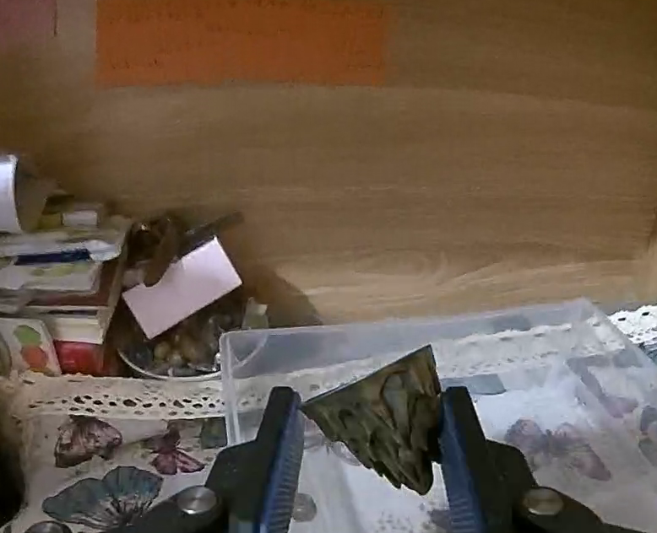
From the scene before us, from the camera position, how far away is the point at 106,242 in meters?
0.269

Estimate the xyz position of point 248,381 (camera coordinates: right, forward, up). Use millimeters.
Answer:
(-51, 320, -72)

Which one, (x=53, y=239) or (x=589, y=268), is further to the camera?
(x=589, y=268)

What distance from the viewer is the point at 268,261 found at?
404mm

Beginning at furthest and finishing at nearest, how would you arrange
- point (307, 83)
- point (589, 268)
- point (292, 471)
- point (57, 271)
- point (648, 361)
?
1. point (589, 268)
2. point (307, 83)
3. point (648, 361)
4. point (57, 271)
5. point (292, 471)

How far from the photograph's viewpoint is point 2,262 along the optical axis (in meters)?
0.243

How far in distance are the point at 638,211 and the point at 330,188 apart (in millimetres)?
326

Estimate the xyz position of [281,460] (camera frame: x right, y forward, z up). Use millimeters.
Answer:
(-9, 94, -37)

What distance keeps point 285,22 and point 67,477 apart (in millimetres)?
319

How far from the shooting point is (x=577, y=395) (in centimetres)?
35.2

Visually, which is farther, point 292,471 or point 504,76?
point 504,76

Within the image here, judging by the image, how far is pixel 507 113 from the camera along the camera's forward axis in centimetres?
38.9

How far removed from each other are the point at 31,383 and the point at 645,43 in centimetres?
54.9

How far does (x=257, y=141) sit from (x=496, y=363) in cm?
24.7

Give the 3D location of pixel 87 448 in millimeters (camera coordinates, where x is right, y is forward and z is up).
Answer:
(-149, 278, -109)

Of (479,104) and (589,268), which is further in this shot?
(589,268)

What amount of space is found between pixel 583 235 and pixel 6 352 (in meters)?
0.490

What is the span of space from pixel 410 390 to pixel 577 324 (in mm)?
289

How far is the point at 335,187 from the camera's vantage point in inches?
15.32

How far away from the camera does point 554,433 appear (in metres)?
0.324

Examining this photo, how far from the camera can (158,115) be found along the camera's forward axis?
1.093 ft

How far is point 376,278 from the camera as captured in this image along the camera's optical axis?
1.424 ft

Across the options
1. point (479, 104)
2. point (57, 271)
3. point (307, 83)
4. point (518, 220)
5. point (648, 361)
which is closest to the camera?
point (57, 271)
